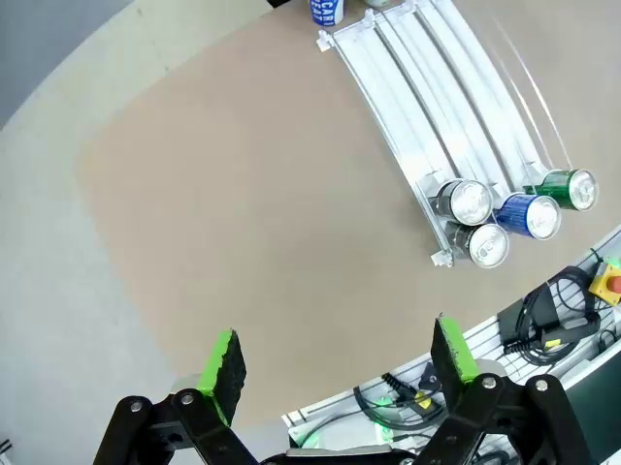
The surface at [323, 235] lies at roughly 0.514 m from the camera.
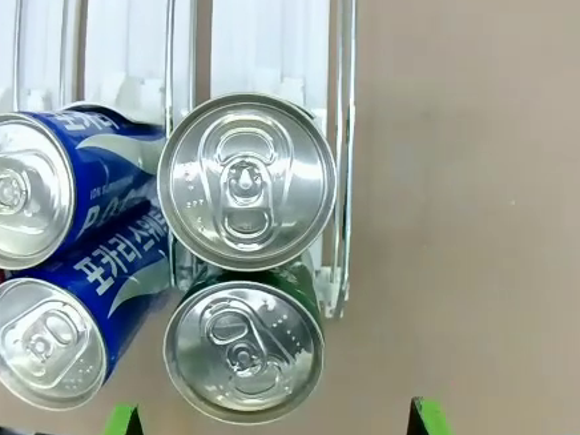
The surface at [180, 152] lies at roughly 0.134 m from the camera.
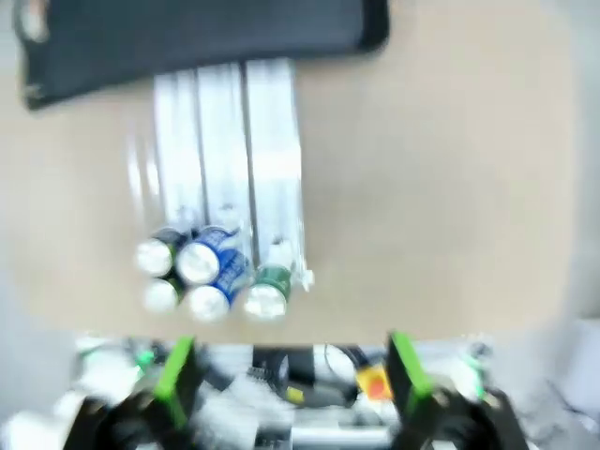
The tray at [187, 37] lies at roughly 0.426 m from the camera.
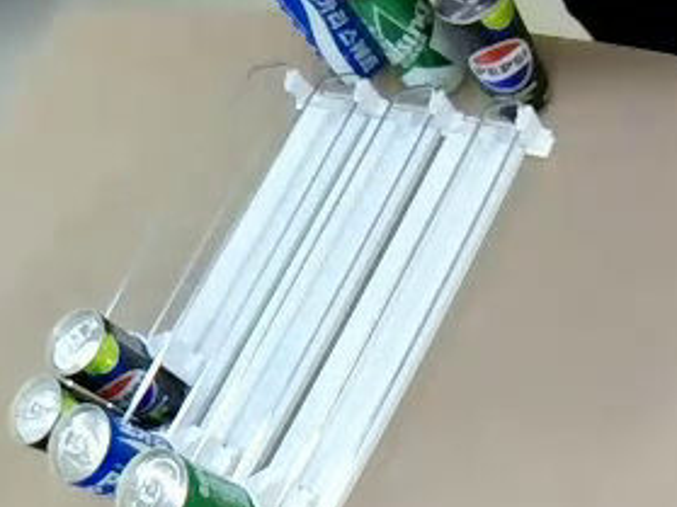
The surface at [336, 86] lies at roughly 0.761 m from the camera.
